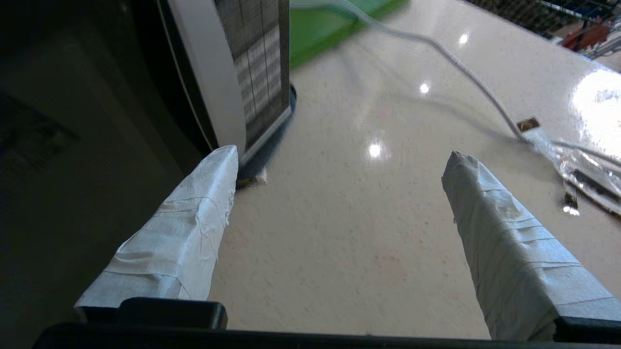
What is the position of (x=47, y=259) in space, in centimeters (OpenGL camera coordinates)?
(-16.8, -5.4, -19.7)

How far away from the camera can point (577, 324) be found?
0.207 ft

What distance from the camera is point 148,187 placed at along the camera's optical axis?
0.247m

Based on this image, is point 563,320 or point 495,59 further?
point 495,59

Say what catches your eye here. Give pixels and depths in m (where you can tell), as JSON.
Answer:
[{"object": "handle", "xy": [204, 73], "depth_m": 0.194}, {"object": "grey cable", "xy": [465, 73]}, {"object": "green board", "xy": [329, 23], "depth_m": 0.508}]

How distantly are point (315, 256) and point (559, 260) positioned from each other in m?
0.276

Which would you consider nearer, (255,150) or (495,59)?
(255,150)

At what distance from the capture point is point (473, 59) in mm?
516

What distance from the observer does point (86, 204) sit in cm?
20.4

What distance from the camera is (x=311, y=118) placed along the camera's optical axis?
1.425 feet

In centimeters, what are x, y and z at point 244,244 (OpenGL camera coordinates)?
(-7.3, -7.5, -33.9)

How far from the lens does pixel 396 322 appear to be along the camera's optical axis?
31.2 centimetres

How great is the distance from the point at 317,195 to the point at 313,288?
106mm

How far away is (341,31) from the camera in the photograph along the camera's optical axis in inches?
19.87

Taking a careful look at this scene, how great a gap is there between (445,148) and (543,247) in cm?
37.1

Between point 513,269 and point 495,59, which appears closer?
point 513,269

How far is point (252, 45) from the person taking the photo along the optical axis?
0.823ft

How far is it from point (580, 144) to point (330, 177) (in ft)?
1.208
